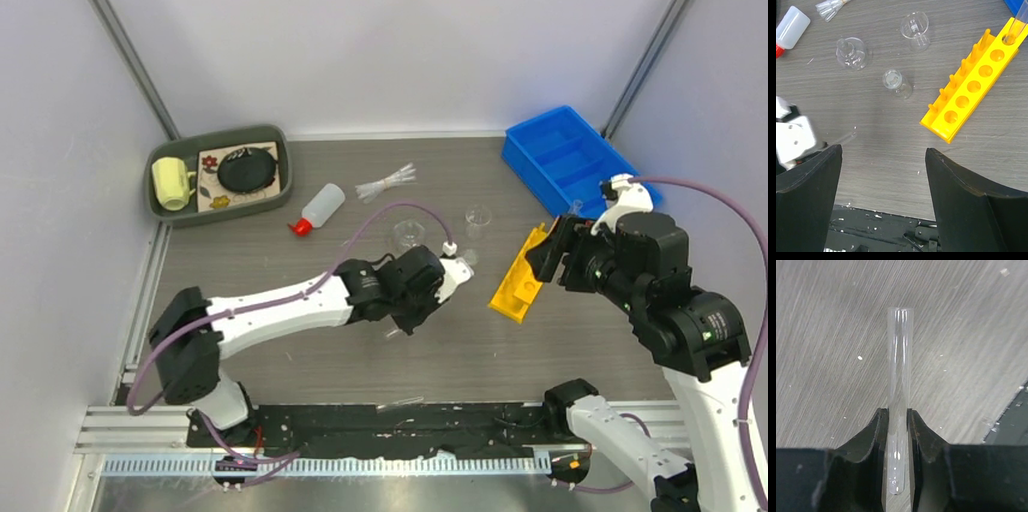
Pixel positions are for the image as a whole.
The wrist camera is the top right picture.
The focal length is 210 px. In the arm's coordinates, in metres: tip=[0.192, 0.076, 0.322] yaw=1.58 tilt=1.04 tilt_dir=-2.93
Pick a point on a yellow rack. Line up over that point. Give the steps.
Yellow rack: pixel (975, 89)
Going straight down, the gripper lands at: (932, 151)
Offset right in the picture ~ 0.084 m
Offset up in the picture ~ 0.106 m
Picture right, in the arm's axes = (cos(yaw), sin(yaw)) = (cos(1.58), sin(1.58)) = (-0.009, 1.000)
Picture up, in the arm's axes = (-sin(yaw), cos(yaw)) = (-1.000, -0.009)
Move = offset right * picture right + offset up * picture up = 0.084 * (-0.009, 1.000) + 0.106 * (-1.000, -0.009) = (-0.107, 0.083) m
New position = tip + move = (0.192, 0.076) + (-0.107, 0.083) = (0.085, 0.159) m
Distance to move = sqrt((-0.107)**2 + 0.083**2) = 0.135 m
Lined up to begin with (within 0.02 m)? 0.135 >= 0.02, so no
